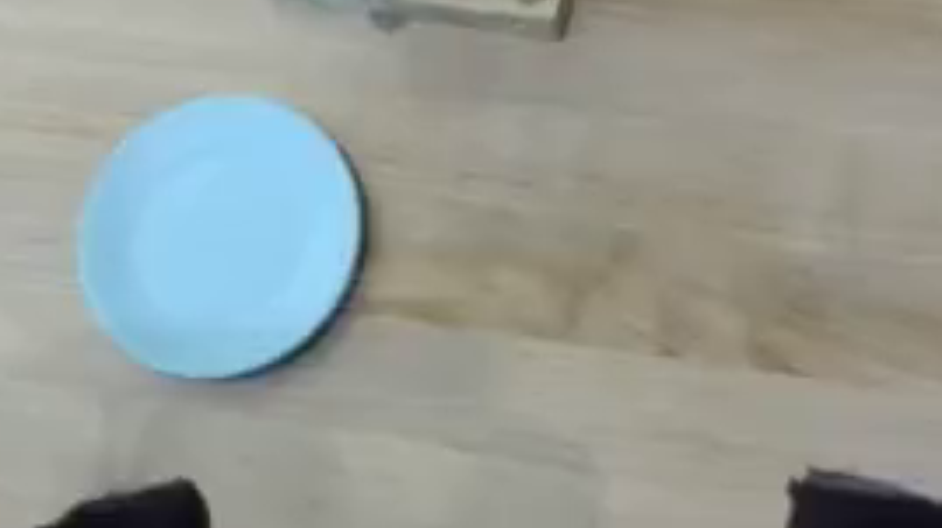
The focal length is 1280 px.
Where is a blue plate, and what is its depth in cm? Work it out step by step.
Location: (222, 229)
Opposite edges: (78, 237), (362, 237)
Span in pixels = 362 − 78 = 284 px
True span ≈ 11.6 cm
Depth = focal length × true span ÷ span in pixels = 1280 × 11.6 ÷ 284 = 52.3 cm
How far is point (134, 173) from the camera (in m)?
0.51
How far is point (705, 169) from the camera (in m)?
0.48
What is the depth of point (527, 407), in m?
0.47
